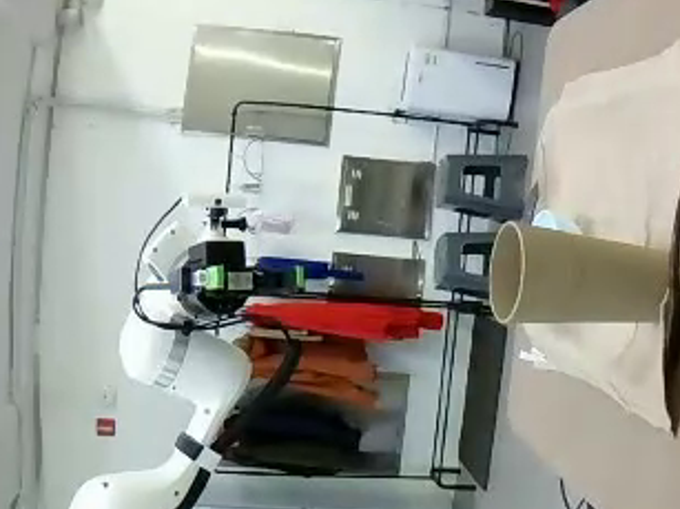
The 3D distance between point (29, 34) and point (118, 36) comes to 56 centimetres.
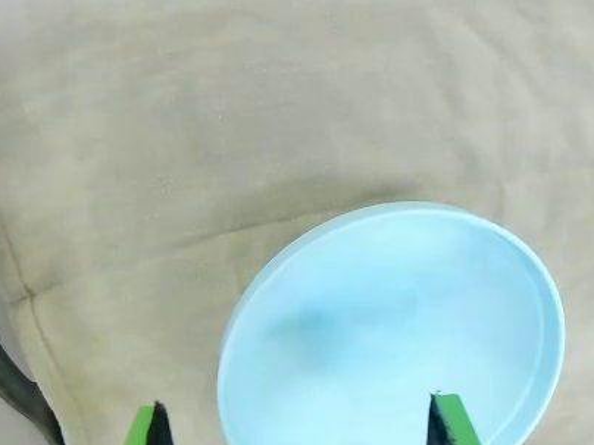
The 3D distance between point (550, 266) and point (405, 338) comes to 8 centimetres.
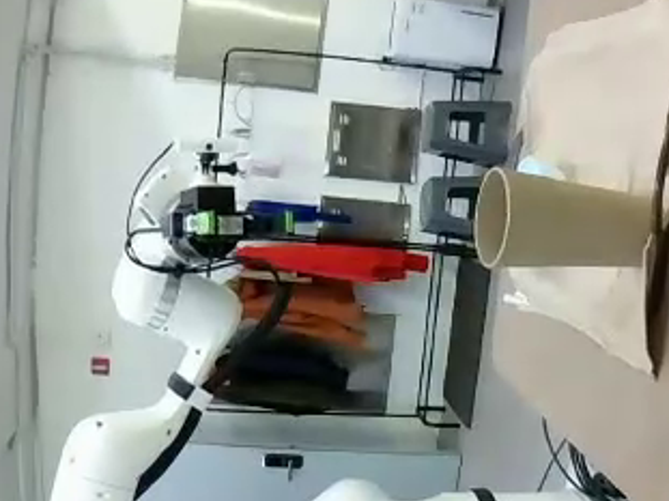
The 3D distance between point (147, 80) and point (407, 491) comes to 281 centimetres.
